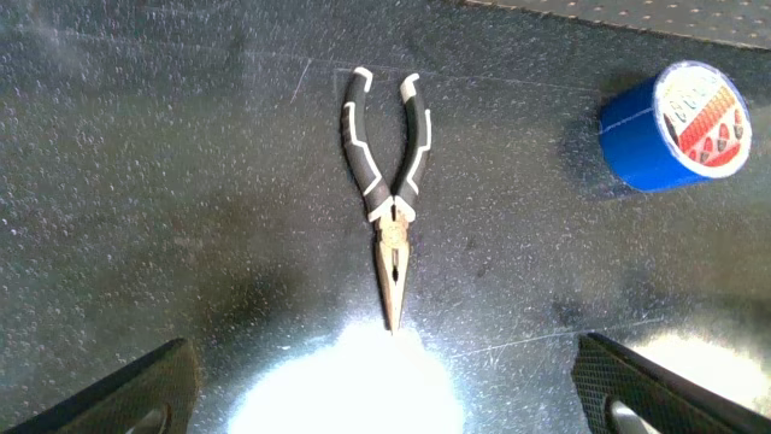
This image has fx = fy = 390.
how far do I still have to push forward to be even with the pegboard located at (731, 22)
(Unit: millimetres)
333 millimetres.
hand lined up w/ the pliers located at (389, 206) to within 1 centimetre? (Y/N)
N.
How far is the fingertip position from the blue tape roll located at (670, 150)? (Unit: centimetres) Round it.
29 centimetres.
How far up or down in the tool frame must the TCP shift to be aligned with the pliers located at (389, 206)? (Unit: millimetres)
Down 26 millimetres.
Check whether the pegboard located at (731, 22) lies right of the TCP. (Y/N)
Y.
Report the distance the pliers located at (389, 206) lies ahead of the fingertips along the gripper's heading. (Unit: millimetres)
146 millimetres.
